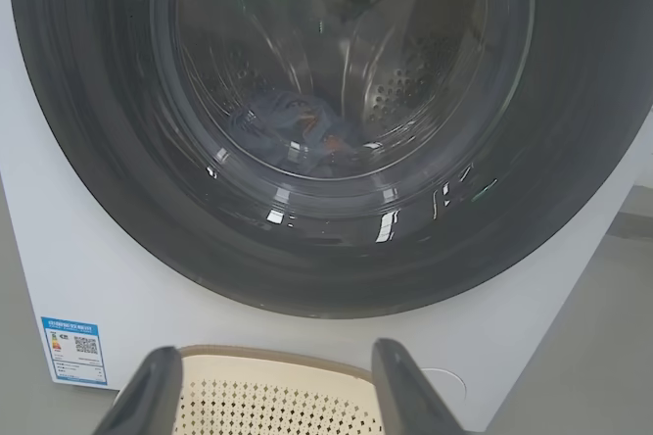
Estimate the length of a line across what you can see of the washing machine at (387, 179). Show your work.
True size ~ 57.4 cm
Edges: (2, 179), (633, 179)
Apparent size = 633 - 2 = 631 px
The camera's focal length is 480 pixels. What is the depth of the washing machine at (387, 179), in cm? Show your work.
Depth = focal length * true size / apparent size = 480 * 57.4 / 631 = 43.7 cm
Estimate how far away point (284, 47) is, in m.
0.397
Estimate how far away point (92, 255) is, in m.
0.486
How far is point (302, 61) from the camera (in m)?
0.402
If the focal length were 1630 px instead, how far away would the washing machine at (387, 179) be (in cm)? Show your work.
Depth = focal length * true size / apparent size = 1630 * 57.4 / 631 = 148.3 cm
